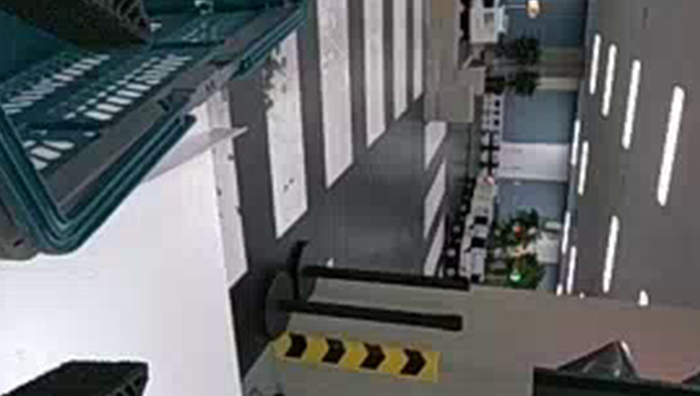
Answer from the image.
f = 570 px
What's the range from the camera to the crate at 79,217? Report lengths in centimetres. 20.8 centimetres.
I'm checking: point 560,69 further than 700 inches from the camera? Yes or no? No.
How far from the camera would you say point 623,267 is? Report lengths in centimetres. 766.2 centimetres.
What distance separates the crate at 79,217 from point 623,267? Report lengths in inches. 332.4 inches.
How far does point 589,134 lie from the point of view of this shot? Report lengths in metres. 11.649 metres.
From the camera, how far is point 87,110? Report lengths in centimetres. 29.7 centimetres.
